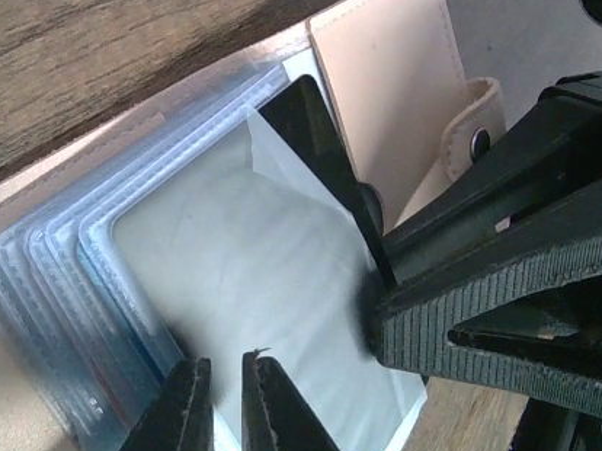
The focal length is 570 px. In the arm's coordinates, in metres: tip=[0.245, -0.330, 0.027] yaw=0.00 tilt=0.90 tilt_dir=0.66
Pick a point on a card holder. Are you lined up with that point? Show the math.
Card holder: at (393, 50)
Spot straight below the gripper: (213, 389)
Gap right in the picture ≈ 0.070 m
Gap up in the picture ≈ 0.074 m
Picture right, in the arm's axes = (cos(yaw), sin(yaw)) = (cos(0.00), sin(0.00)) = (1.000, 0.000)
Picture up, in the arm's axes = (-sin(yaw), cos(yaw)) = (0.000, 1.000)
Move = gap right × picture right + gap up × picture up = 0.070 × (1.000, 0.000) + 0.074 × (0.000, 1.000) = (0.070, 0.074) m
Target = tip + move = (0.245, -0.330) + (0.070, 0.074) = (0.315, -0.256) m
Length of the move = √(0.070² + 0.074²) = 0.102 m
Lined up (within 0.02 m)? 0.102 ≥ 0.02, so no
